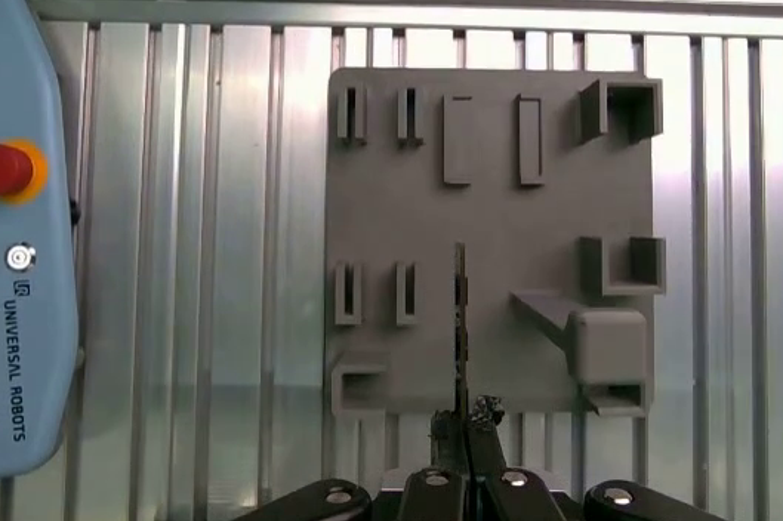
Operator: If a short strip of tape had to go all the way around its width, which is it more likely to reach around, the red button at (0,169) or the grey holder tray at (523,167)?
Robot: the red button
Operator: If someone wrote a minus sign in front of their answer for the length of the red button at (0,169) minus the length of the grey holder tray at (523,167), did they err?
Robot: no
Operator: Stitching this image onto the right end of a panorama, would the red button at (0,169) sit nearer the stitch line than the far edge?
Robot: yes
